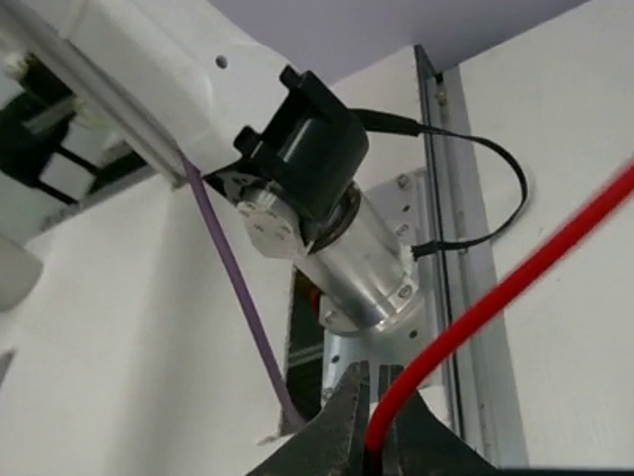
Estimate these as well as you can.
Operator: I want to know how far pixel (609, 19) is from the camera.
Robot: 0.50 m.
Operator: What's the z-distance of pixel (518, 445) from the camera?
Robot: 0.32 m.
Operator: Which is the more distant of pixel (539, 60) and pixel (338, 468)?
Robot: Pixel (539, 60).
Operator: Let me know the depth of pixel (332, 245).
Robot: 0.38 m.
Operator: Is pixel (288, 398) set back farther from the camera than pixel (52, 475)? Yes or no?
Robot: No.
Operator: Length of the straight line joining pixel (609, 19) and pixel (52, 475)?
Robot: 0.61 m.
